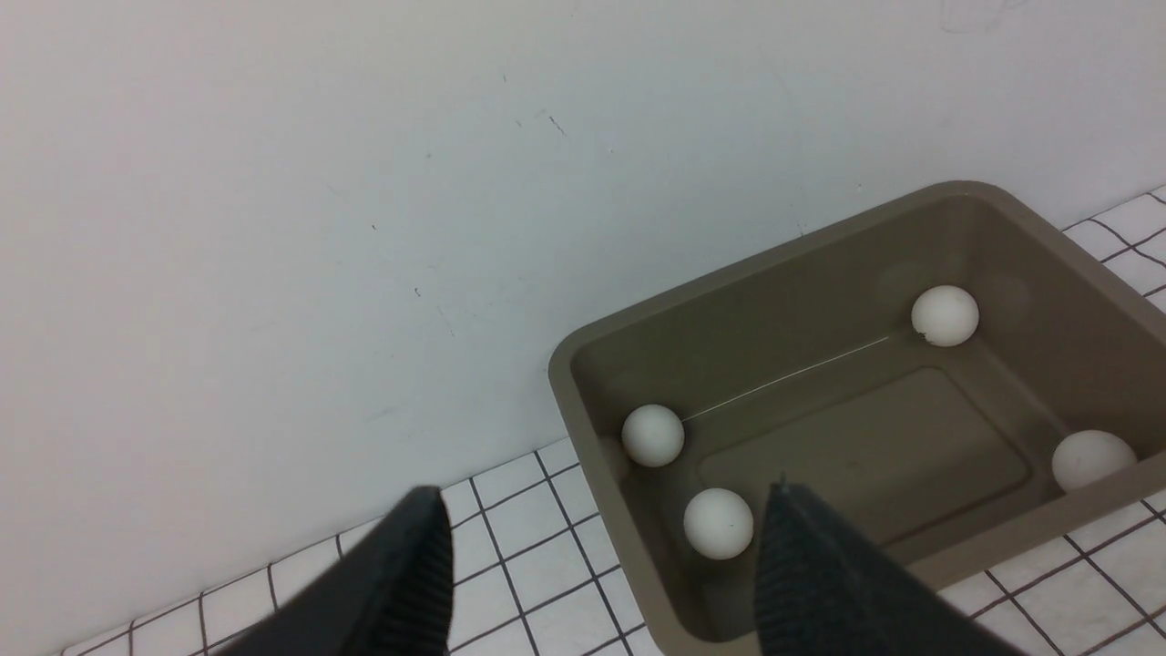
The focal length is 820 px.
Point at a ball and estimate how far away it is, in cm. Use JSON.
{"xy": [718, 517], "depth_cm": 45.2}
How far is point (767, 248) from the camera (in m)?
0.513
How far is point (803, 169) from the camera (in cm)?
48.0
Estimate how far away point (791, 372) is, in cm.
55.0
